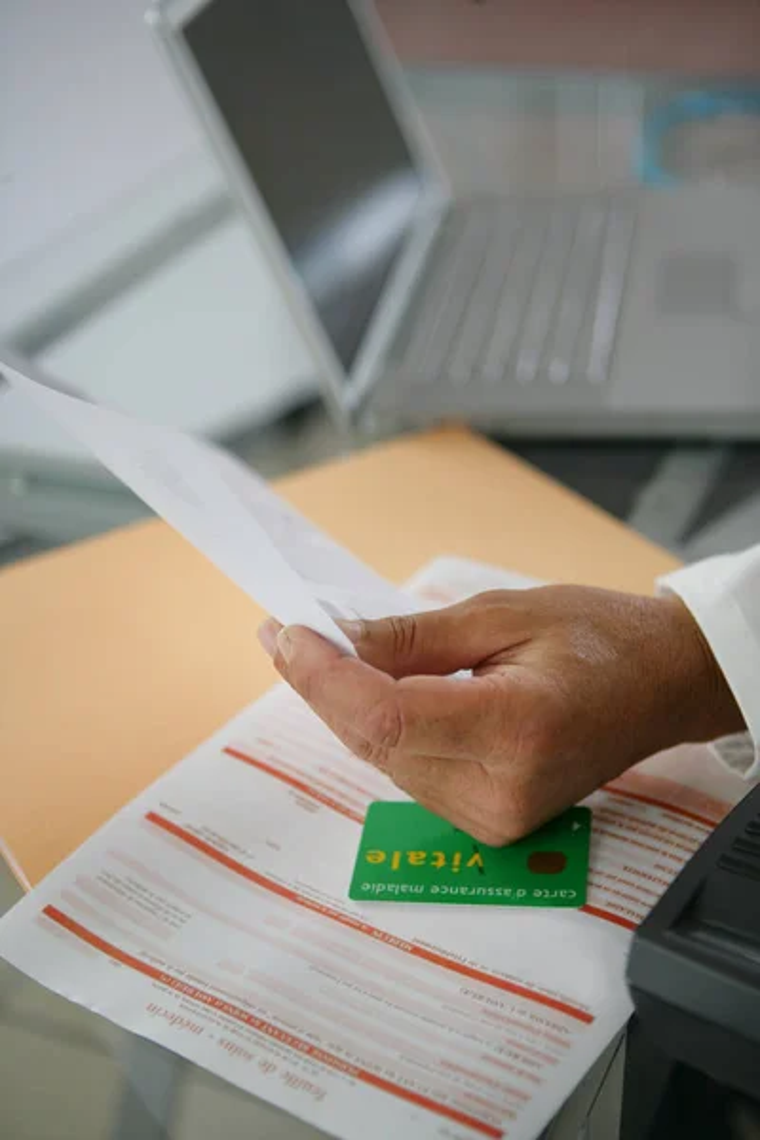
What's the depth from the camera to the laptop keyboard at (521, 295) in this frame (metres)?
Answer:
1.109
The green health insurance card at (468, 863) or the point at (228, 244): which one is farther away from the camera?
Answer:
point at (228, 244)
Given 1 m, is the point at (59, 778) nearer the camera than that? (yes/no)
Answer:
Yes.
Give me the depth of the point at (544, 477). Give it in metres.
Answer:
0.984
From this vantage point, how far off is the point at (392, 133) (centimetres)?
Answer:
120.0
